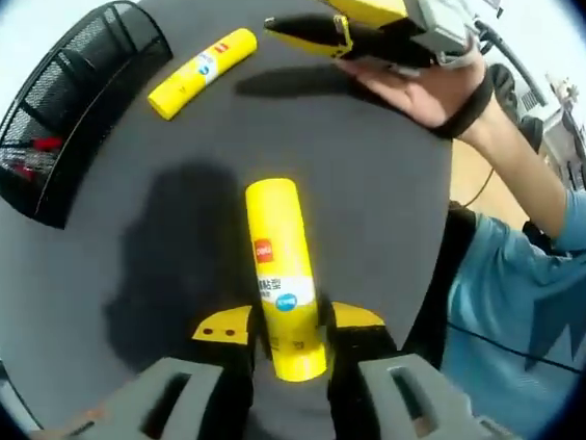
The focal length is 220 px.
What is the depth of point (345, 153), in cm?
15.4
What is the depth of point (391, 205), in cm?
14.5
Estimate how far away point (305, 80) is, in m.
0.173
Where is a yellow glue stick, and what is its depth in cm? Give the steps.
Position in the image: (283, 272)
Opposite edges: (257, 285), (313, 275)
Size in pixels = √((313 - 257)² + (285 - 275)²) = 57 px
Real size ≈ 3.0 cm
Depth = focal length × real size / size in pixels = 220 × 3.0 / 57 = 11.6 cm
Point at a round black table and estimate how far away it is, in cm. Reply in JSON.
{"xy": [384, 209], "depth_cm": 14.4}
